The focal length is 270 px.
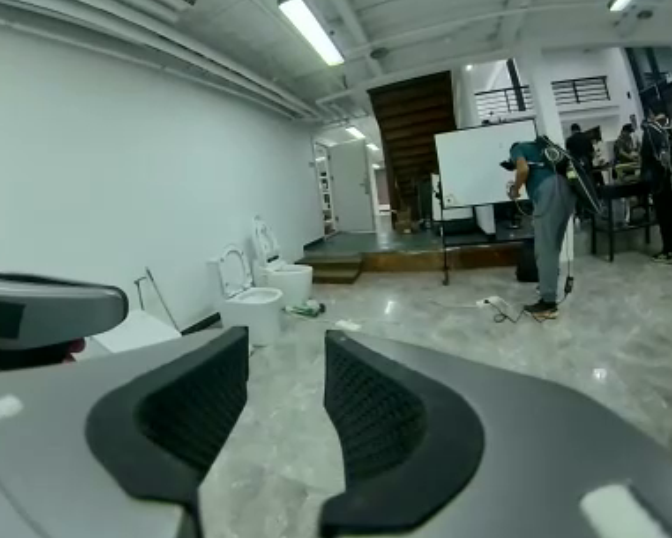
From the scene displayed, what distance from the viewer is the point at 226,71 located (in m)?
1.905

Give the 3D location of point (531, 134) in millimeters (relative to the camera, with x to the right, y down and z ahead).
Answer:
(2185, -1293, 2381)

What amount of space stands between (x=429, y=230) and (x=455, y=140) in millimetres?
2185

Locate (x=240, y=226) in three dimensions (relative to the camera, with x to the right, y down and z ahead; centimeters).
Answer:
(-105.2, -44.6, 280.1)

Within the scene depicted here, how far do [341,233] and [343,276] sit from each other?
7.246ft

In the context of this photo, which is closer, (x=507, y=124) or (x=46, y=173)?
(x=46, y=173)

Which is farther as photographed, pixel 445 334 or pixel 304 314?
pixel 304 314

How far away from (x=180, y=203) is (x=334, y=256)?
2.236 metres

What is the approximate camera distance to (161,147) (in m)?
1.743

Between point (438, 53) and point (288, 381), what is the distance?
3876mm

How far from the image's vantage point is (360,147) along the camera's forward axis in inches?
195.78

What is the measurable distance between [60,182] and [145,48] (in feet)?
4.467

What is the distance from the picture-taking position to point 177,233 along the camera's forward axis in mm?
2018

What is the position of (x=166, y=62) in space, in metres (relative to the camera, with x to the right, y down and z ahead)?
(-1.470, -1.769, 1.570)

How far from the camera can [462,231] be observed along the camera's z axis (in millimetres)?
3920

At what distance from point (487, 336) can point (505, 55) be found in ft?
10.514

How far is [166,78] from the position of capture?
163.5cm

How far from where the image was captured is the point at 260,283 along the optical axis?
2.703m

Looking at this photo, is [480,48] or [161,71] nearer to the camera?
[161,71]

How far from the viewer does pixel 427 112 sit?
12.323 ft

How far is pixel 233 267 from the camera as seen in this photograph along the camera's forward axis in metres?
2.087

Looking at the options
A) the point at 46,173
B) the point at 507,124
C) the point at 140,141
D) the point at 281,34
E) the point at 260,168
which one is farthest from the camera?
the point at 260,168

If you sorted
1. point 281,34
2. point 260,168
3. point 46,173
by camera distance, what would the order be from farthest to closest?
point 260,168
point 281,34
point 46,173
